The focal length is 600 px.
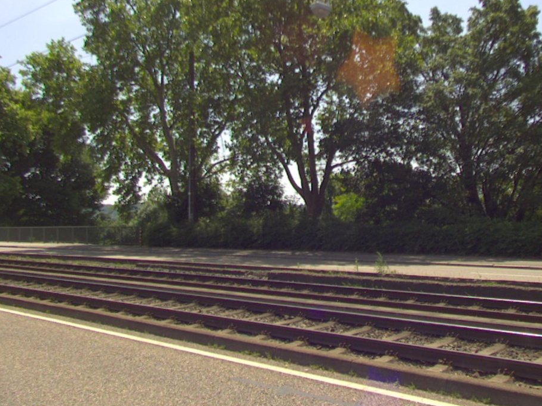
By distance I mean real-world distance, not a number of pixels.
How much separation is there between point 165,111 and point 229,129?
5840mm

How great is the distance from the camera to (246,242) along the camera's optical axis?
30.8m

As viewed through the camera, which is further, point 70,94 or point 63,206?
point 63,206

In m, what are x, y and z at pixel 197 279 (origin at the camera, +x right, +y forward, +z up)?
(-2.11, 17.46, -2.16)

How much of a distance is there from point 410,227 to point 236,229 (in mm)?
9965

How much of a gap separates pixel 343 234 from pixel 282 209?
26.2 ft

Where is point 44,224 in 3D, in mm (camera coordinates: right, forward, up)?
(-27159, 73610, -2508)

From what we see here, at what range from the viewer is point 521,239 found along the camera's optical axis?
70.5 ft

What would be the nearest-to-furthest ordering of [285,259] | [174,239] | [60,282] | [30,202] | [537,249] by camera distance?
[60,282], [537,249], [285,259], [174,239], [30,202]

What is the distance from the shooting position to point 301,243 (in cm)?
2846

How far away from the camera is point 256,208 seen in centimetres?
3411

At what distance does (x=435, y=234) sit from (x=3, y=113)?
53.3m

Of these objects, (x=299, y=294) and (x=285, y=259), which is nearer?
(x=299, y=294)

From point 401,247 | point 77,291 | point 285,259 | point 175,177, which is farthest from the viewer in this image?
point 175,177

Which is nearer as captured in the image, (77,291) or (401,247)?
(77,291)

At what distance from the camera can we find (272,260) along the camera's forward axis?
1015 inches

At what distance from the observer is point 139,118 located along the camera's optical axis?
4095 cm

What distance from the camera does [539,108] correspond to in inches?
868

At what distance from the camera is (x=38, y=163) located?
70603 mm

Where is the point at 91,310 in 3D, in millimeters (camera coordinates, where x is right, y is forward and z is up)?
(-3316, 11267, -1937)

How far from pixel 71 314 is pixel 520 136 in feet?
68.1

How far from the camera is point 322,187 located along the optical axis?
32.1 metres

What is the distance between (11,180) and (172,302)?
200 ft
